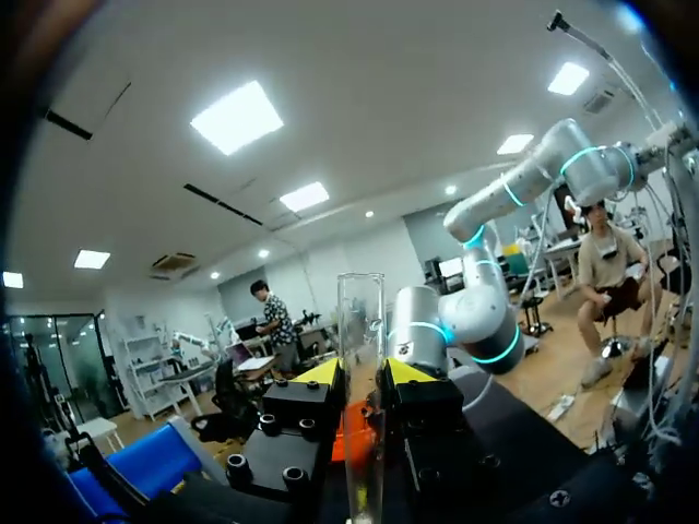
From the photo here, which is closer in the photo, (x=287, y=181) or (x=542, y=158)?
(x=542, y=158)

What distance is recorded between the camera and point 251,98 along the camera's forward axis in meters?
1.138

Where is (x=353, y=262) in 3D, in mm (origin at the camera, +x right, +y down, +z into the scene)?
(-182, -255, 5295)

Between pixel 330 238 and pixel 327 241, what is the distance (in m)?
0.109

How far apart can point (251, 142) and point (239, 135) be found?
22.8 centimetres

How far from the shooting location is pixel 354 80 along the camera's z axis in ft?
4.454

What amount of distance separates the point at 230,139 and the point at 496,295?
2020 mm

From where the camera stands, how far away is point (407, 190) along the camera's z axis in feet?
12.848

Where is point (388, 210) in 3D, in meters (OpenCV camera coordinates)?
(0.558, -1.320, 4.673)

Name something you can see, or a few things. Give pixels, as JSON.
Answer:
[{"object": "test tube", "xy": [360, 349]}]

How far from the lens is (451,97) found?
1.765 meters

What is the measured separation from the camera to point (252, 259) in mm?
4716

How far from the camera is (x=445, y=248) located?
5.294 metres

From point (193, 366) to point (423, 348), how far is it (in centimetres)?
356.2

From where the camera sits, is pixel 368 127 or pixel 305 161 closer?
pixel 368 127

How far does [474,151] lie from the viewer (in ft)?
10.215

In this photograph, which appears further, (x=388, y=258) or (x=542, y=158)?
(x=388, y=258)

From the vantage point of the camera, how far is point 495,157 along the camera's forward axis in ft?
11.540
